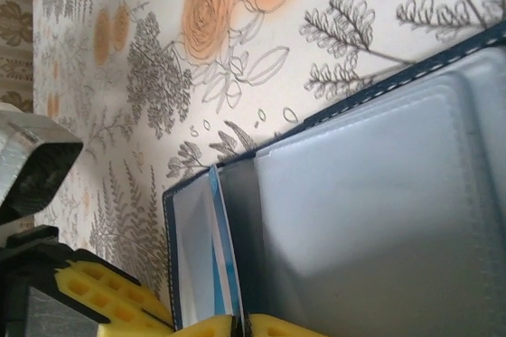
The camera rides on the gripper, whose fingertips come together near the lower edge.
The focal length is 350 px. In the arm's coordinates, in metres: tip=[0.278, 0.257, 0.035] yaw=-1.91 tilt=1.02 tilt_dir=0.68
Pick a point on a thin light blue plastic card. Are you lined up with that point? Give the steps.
Thin light blue plastic card: pixel (223, 242)
Spot straight below the gripper: (295, 316)
Offset right in the image ≈ -0.019 m
Offset up in the image ≈ 0.021 m
Image right, in the arm's axes = (cos(yaw), sin(yaw)) = (cos(-1.91), sin(-1.91)) = (-0.333, -0.943)
Image up, in the arm's axes = (-sin(yaw), cos(yaw)) = (0.943, -0.333)
Move = offset right × image right + offset up × image up = -0.019 × (-0.333, -0.943) + 0.021 × (0.943, -0.333) = (0.026, 0.011) m
Target = tip + move = (0.278, 0.257) + (0.026, 0.011) = (0.304, 0.268) m
Length of the move = √(0.026² + 0.011²) = 0.028 m
Lined up (within 0.02 m)? 0.028 ≥ 0.02, so no
